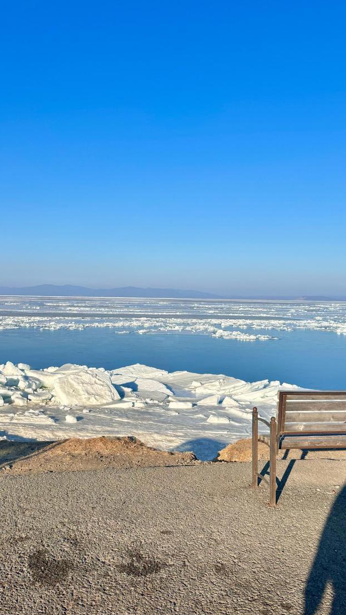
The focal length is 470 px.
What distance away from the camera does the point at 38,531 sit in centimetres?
421

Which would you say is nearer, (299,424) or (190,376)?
(299,424)

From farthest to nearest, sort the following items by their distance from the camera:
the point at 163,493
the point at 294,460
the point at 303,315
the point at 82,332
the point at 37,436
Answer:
the point at 303,315 > the point at 82,332 > the point at 37,436 > the point at 294,460 > the point at 163,493

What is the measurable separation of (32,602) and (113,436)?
6.26 metres

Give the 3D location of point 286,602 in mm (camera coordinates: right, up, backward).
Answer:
(762, -1987, -3207)

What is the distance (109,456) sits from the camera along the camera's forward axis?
7109 millimetres

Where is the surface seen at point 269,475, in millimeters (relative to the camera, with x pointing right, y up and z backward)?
(1070, -1869, -5247)

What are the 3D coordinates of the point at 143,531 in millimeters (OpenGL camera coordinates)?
(-264, -1982, -4201)

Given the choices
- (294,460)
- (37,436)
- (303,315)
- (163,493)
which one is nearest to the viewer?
(163,493)

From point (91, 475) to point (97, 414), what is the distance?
18.9 ft

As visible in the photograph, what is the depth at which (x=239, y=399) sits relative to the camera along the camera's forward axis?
44.0 ft

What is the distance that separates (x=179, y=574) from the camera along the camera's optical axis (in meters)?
3.52

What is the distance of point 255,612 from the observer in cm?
311

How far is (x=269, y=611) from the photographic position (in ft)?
10.3

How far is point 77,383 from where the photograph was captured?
12.5 meters

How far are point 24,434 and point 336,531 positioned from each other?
7.08m

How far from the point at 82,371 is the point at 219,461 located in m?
6.27

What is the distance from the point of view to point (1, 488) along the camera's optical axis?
209 inches

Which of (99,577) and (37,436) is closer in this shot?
(99,577)

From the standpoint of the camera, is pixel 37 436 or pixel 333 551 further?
pixel 37 436

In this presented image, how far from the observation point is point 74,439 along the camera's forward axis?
8372 mm

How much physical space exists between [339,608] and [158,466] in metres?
3.29

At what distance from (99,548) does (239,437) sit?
6485mm
